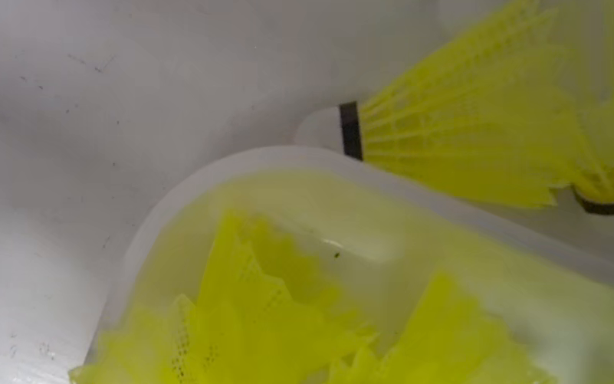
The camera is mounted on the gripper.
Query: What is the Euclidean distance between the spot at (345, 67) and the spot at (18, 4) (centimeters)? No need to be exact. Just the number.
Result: 13
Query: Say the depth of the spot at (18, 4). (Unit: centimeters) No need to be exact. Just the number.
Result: 19
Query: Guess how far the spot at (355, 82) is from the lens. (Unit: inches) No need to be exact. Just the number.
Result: 9
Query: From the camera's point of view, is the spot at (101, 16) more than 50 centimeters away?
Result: No.
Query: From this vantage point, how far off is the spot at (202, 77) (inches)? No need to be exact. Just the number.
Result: 8
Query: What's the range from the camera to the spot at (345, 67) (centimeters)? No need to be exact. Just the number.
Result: 22
